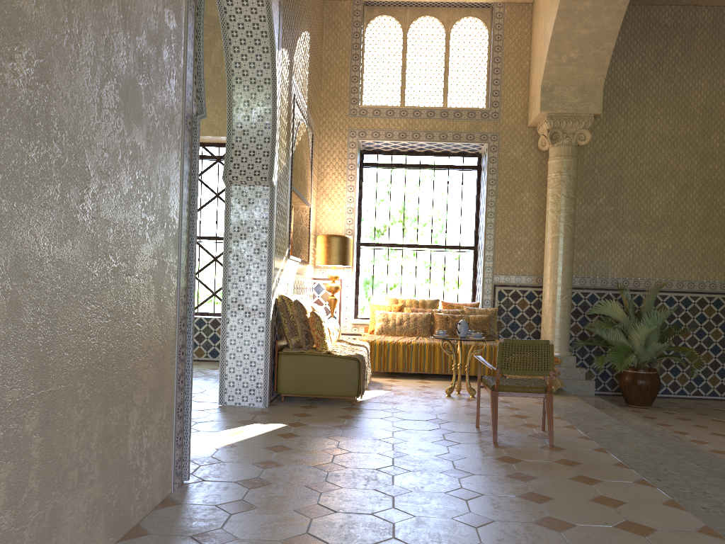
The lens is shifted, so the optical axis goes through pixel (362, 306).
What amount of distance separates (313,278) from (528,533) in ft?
31.6

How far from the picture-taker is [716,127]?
524 inches

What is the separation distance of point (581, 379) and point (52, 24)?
11.4 meters

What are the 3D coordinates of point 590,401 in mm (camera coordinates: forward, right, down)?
(11576, 4203, 1739)

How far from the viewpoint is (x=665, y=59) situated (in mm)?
13310

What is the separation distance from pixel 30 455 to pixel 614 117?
43.9 feet

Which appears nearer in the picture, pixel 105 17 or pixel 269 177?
pixel 105 17

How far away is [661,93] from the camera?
13.3 metres

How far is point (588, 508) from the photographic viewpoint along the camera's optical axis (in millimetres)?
5058

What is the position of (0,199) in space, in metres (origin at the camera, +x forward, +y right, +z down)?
(2.73, -1.57, -0.47)

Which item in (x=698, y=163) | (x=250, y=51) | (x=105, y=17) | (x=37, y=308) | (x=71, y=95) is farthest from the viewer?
(x=698, y=163)

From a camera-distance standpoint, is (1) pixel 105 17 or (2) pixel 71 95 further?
(1) pixel 105 17

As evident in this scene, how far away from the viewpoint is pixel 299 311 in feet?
30.6

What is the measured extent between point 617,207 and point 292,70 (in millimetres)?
7573

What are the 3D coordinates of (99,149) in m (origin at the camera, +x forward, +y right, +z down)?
(3.62, -1.52, -0.91)

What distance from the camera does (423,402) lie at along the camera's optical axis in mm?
9717

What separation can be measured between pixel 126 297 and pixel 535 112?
10761 mm

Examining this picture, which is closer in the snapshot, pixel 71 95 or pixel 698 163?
pixel 71 95

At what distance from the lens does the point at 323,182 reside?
540 inches

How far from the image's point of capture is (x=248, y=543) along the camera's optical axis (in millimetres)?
4125

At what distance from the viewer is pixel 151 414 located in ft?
15.0

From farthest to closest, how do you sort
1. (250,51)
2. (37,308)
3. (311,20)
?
(311,20) > (250,51) > (37,308)

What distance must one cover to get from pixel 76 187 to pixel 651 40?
13.5 meters
